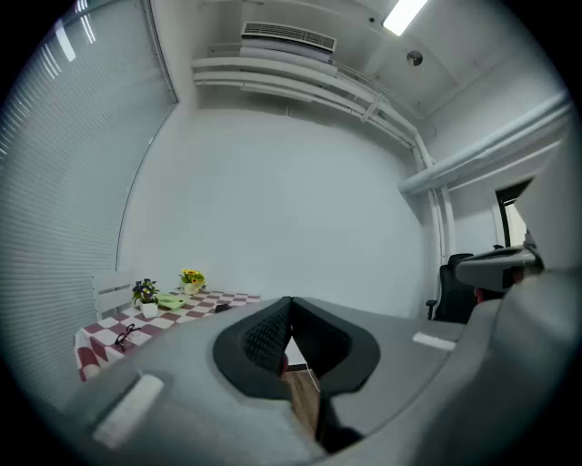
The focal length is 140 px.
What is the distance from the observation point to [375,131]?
165.8cm

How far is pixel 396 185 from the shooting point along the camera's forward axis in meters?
1.539

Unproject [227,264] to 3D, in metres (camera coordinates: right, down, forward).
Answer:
(-0.471, 0.241, 0.953)

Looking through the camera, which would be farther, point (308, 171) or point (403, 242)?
point (403, 242)

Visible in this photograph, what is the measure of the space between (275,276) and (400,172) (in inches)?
86.69

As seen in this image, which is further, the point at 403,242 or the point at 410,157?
the point at 410,157

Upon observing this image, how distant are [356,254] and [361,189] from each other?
70.0 centimetres

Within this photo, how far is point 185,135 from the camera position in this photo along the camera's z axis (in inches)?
39.55

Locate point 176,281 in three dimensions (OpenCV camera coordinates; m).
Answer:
(-0.870, 0.379, 0.836)

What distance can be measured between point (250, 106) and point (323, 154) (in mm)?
1027

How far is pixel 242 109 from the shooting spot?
1200mm

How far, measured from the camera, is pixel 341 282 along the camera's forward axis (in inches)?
44.89

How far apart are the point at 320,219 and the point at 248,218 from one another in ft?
1.984

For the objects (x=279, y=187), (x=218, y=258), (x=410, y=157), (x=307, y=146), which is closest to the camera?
(x=218, y=258)

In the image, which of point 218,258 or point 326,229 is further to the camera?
point 326,229

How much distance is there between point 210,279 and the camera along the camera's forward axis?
0.904 meters

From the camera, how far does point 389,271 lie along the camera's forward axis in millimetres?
1291

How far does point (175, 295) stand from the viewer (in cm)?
63.5

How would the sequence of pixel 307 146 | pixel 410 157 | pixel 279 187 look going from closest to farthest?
pixel 279 187 < pixel 307 146 < pixel 410 157

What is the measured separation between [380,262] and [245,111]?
86.92 inches

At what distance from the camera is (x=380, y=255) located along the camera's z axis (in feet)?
4.229

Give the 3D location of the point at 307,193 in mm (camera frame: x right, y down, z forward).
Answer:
(147, -345, 1195)

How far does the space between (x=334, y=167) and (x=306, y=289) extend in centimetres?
121.9
